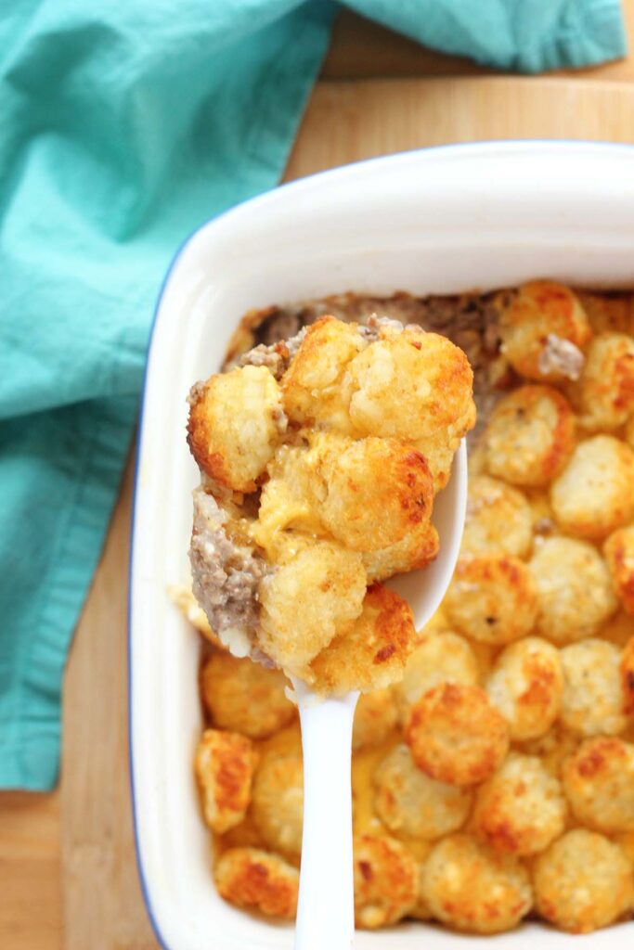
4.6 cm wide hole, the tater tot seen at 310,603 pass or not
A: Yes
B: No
A
